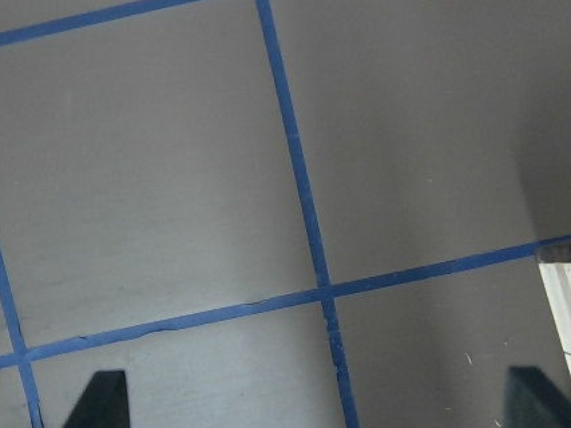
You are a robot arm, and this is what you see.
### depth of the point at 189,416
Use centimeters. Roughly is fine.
Roughly 48 cm.

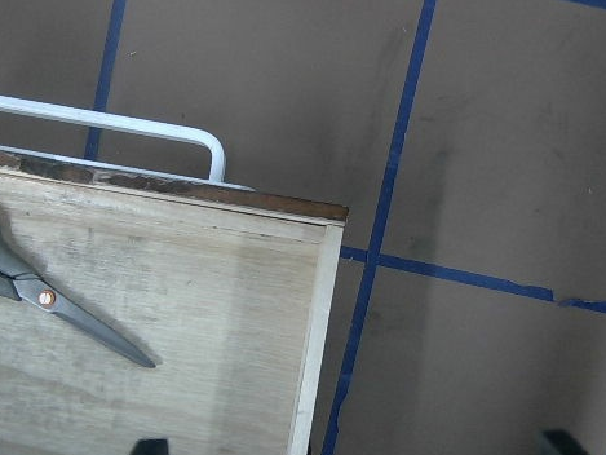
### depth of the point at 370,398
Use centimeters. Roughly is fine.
Roughly 50 cm.

